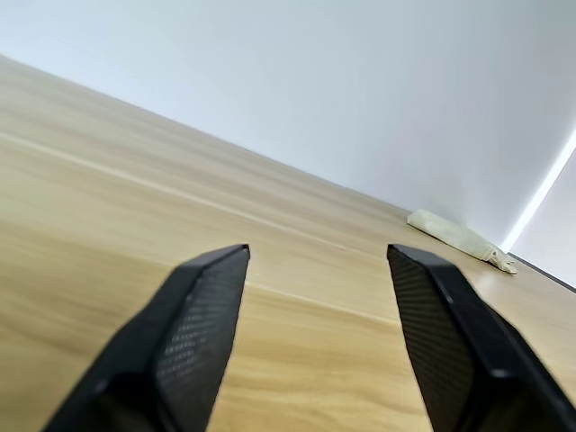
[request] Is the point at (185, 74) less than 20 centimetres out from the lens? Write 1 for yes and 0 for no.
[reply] 0
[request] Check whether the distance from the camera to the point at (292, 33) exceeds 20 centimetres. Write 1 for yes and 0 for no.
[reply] 1
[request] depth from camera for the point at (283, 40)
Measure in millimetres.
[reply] Depth: 494 millimetres.
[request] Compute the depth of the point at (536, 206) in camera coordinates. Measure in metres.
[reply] I'd say 0.721 metres.
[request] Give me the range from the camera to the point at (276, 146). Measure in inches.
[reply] 22.6 inches.
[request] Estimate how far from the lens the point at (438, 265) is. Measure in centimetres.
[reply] 7.3 centimetres.
